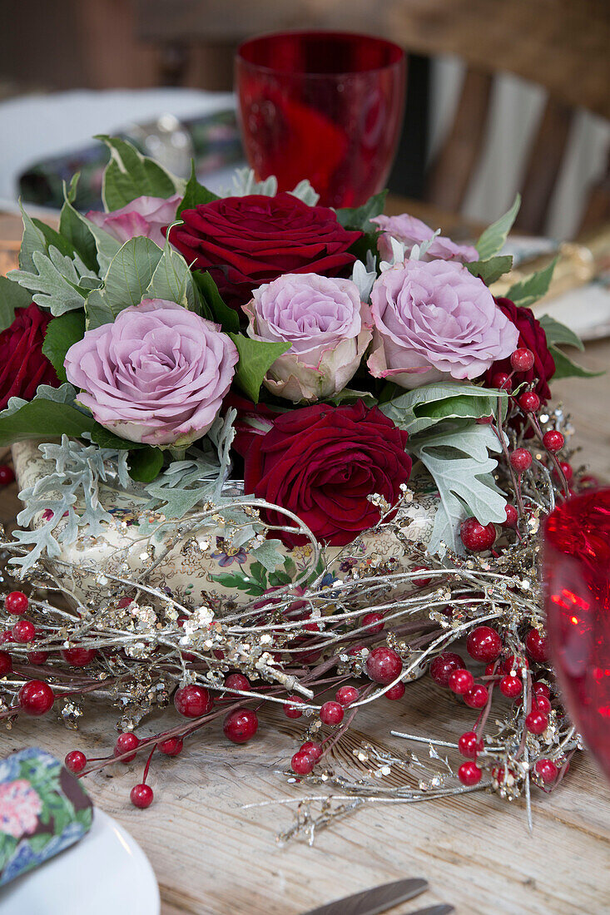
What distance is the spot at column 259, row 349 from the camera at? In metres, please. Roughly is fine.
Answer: 0.51 m from the camera.
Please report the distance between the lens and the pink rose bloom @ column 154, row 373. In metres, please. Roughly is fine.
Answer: About 0.51 m from the camera.
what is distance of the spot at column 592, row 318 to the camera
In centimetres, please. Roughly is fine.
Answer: It's roughly 84 cm from the lens.
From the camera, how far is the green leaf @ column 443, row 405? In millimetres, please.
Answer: The camera is 548 mm from the green leaf @ column 443, row 405.
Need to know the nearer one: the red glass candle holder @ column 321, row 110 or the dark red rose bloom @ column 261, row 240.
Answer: The closer one is the dark red rose bloom.
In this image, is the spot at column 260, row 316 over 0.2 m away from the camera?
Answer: Yes
